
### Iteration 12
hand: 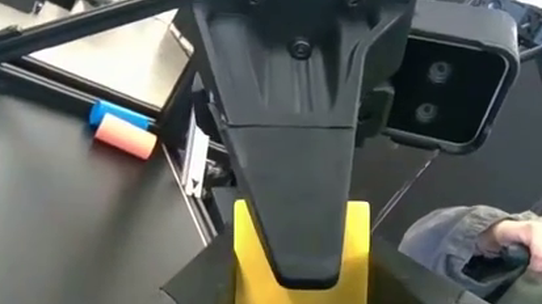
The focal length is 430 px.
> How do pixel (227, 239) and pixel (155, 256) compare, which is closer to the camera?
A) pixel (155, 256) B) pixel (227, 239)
B
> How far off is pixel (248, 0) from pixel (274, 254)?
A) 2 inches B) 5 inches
A

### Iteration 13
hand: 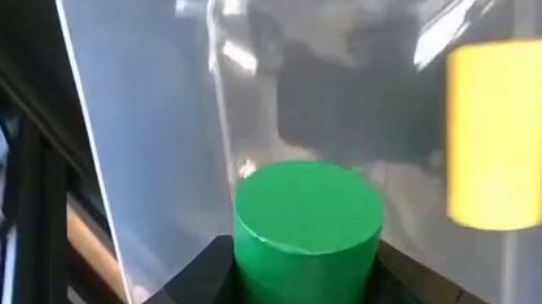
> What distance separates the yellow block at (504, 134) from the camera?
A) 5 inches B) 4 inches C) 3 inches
A
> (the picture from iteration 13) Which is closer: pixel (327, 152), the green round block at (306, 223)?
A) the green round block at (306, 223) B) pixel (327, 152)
A
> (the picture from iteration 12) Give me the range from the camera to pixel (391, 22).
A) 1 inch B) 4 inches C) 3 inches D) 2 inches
B
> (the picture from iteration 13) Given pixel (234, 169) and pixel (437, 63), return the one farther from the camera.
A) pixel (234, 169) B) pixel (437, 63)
A
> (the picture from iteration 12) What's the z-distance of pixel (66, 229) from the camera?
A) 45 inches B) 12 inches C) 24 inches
B
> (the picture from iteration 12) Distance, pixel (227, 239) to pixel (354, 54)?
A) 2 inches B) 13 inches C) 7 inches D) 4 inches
A
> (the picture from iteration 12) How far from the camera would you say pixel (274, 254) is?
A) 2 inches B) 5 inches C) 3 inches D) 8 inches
C
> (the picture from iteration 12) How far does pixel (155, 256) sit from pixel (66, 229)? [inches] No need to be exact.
3 inches.
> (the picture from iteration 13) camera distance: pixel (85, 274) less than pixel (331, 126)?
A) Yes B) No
B
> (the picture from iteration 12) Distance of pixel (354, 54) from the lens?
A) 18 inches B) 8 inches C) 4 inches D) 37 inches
C
